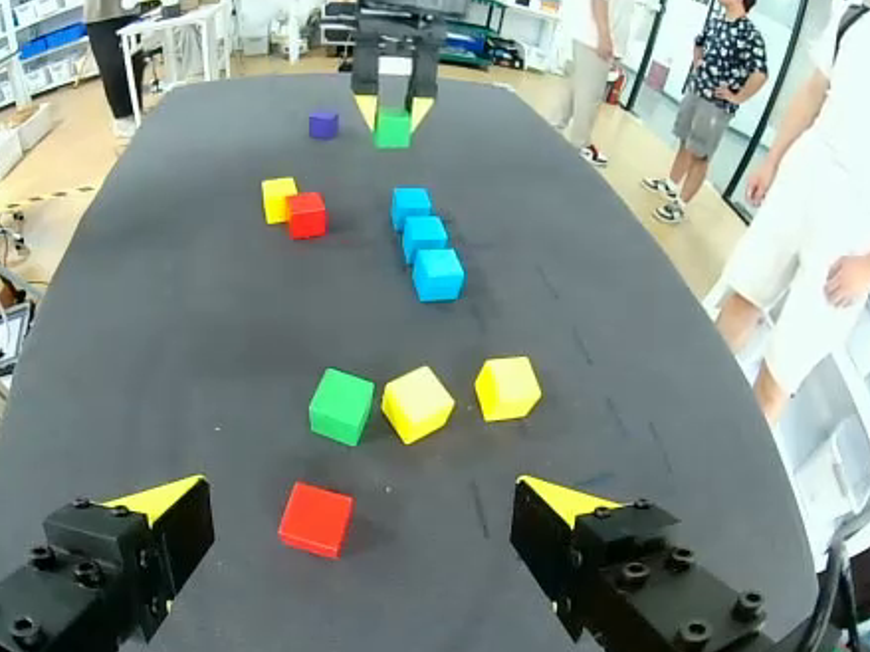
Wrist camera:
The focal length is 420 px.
Estimate the green cube seen at (339, 405)'s real width, not how big it looks in the image. Answer in mm.
around 32 mm
gripper aperture needed for the blue cube seen at (436, 270) (mm)?
around 39 mm
